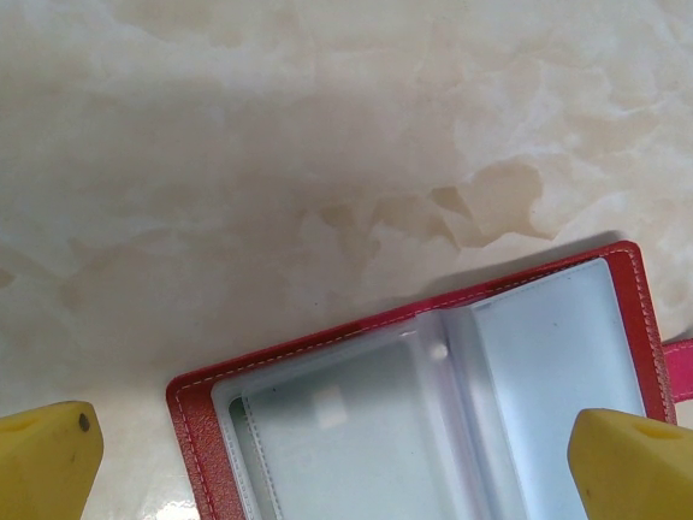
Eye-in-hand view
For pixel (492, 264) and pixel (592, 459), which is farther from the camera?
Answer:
pixel (492, 264)
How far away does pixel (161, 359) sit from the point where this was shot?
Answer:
about 5.2 inches
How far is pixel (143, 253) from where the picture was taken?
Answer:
about 5.1 inches
